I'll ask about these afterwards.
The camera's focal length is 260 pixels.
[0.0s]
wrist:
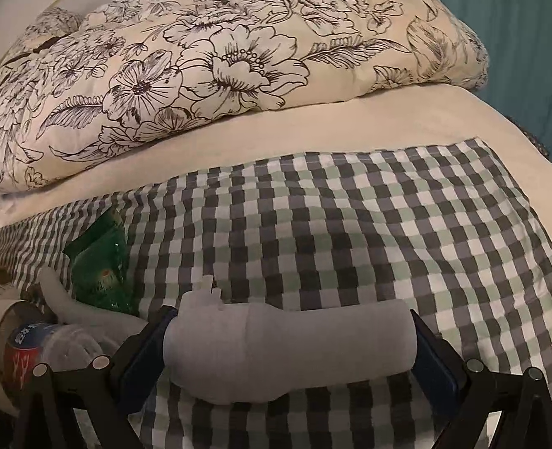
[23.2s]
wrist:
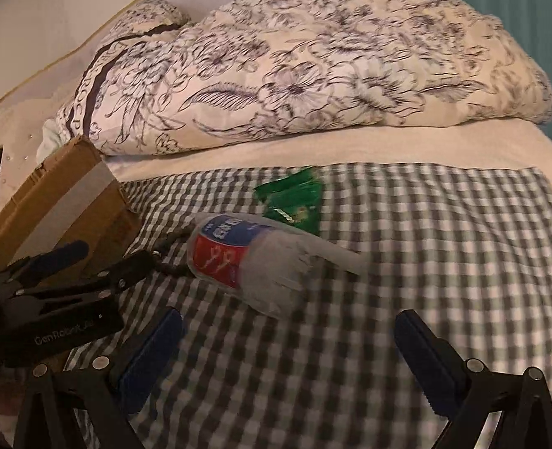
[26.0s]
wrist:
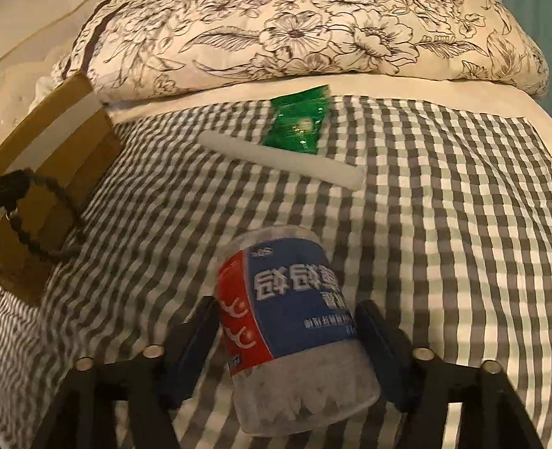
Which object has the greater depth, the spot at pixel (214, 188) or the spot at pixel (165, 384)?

The spot at pixel (214, 188)

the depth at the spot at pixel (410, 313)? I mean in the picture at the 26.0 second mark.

About 12.9 centimetres

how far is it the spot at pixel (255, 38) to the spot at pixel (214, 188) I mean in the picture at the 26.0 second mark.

About 25.6 centimetres

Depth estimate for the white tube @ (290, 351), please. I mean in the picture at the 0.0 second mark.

About 8.5 centimetres

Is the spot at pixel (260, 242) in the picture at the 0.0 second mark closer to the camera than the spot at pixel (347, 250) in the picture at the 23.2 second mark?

Yes

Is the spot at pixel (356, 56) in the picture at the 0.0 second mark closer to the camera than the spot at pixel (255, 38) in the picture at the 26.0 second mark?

Yes

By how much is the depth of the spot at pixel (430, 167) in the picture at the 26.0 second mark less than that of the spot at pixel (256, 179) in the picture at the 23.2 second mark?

12.8 centimetres

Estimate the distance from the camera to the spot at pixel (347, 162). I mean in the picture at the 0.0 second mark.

About 17.2 centimetres

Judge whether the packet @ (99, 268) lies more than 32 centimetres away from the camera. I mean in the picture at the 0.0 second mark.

No

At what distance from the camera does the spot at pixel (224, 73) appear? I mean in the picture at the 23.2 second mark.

About 33.9 centimetres

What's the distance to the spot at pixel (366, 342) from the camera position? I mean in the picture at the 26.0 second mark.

About 8.9 centimetres

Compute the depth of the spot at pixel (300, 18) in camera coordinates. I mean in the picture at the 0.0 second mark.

About 21.8 centimetres

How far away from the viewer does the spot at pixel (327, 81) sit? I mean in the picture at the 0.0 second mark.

About 24.6 centimetres

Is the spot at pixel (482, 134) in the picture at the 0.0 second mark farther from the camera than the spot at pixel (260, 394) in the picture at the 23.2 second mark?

Yes

